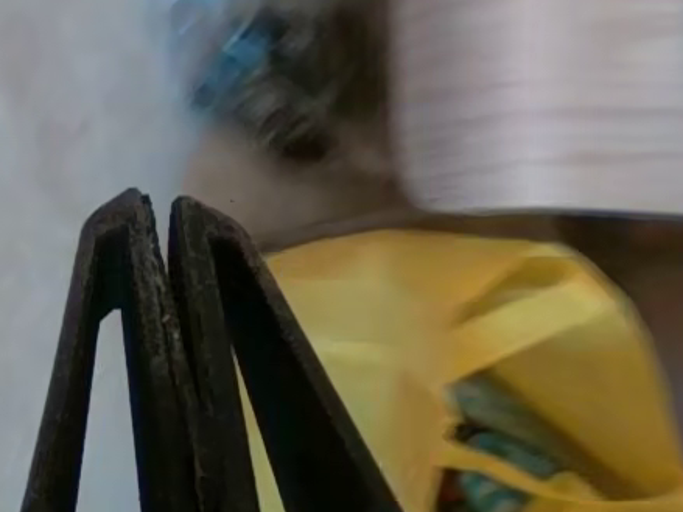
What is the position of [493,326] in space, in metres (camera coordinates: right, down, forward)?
(0.071, 0.035, 0.532)

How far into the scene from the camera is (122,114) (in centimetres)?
75.0

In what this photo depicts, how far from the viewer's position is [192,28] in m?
0.74

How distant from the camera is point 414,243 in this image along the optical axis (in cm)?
51.7

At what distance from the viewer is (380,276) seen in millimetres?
535

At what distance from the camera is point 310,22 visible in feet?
2.41

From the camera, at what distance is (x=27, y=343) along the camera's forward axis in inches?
27.79

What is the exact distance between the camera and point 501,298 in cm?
53.3

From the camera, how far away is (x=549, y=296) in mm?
509

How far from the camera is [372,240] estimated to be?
1.738ft
